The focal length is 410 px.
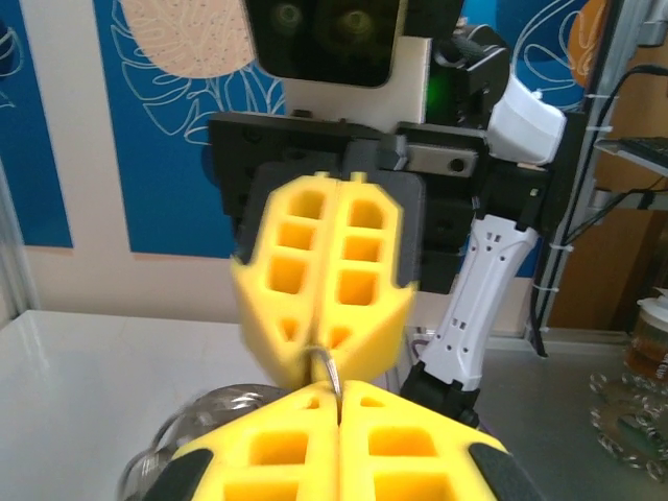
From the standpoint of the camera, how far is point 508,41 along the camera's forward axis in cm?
62.5

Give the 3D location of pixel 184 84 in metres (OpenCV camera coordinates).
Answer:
(-0.245, -0.270, 0.664)

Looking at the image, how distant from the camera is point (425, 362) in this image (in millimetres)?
476

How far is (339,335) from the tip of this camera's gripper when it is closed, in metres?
0.02

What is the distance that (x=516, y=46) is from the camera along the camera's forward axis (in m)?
0.63

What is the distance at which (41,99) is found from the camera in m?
0.69

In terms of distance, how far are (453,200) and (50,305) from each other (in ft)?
3.10

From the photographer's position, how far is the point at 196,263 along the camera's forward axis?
790 mm

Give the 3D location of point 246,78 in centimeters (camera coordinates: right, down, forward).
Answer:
(-14.1, -27.4, 65.6)

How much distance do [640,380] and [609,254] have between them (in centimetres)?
36.8

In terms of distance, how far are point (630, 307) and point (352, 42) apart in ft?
3.83

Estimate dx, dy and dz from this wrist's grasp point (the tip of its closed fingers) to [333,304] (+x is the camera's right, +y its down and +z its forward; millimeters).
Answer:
(-2, -21, 12)

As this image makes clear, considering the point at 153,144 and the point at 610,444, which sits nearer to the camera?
the point at 610,444

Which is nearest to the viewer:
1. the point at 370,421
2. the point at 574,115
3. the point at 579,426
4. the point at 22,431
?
the point at 370,421

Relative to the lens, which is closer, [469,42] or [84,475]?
[469,42]

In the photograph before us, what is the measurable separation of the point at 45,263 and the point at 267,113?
0.54 m

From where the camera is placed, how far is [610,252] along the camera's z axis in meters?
0.97

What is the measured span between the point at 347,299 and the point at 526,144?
327 mm

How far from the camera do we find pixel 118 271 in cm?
80.6

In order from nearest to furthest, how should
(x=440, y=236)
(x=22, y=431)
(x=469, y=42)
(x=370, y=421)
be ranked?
(x=370, y=421) → (x=440, y=236) → (x=469, y=42) → (x=22, y=431)

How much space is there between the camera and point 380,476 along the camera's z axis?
5.9cm

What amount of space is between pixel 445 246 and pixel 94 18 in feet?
2.38

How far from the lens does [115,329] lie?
2.519 feet

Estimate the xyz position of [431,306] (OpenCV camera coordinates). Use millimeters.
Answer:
(191, 111, 811)

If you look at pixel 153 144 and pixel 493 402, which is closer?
pixel 493 402

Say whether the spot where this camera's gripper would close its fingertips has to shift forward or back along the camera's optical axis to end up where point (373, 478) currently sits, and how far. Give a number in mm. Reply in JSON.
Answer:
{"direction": "back", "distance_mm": 35}

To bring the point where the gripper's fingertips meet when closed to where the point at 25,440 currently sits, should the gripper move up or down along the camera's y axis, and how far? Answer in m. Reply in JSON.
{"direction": "down", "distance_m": 0.218}
